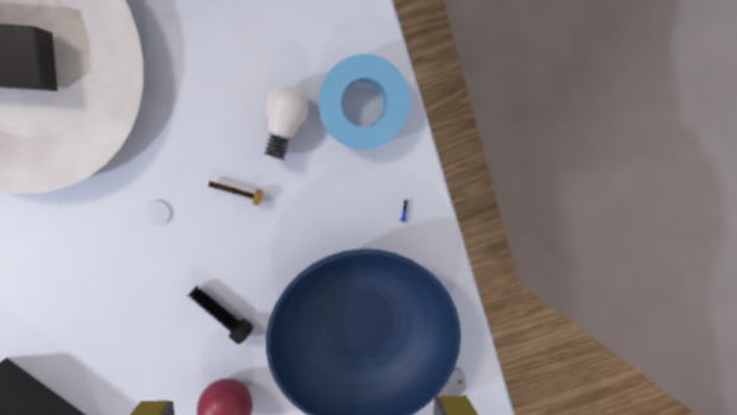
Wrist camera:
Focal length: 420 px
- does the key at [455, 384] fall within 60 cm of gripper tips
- yep
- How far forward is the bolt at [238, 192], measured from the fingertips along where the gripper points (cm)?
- 18.6 cm in the pointing direction.
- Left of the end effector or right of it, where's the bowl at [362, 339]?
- That's right.
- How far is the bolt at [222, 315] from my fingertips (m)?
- That's about 0.200 m.
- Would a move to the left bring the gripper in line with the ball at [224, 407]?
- yep
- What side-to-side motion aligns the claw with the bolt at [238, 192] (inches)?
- It comes to 2.3 in to the left.
